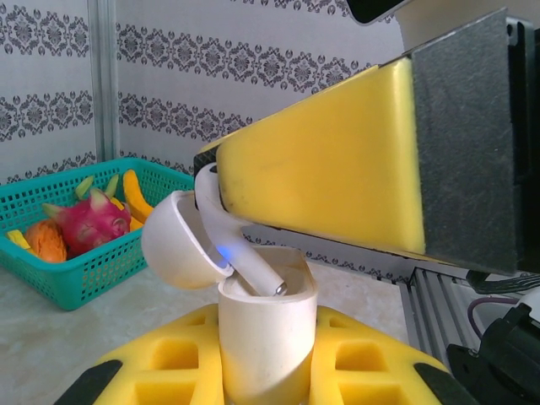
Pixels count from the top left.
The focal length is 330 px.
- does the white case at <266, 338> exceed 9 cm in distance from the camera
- No
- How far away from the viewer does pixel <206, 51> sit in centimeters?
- 63.8 cm
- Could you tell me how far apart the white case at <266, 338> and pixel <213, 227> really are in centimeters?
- 2.5 cm
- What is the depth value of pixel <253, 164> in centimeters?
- 6.3 cm
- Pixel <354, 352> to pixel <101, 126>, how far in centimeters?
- 79.1 cm
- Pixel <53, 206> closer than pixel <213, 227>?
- No
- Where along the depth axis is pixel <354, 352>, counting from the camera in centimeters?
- 6.9 cm
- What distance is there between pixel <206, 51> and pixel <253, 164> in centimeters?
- 65.3 cm
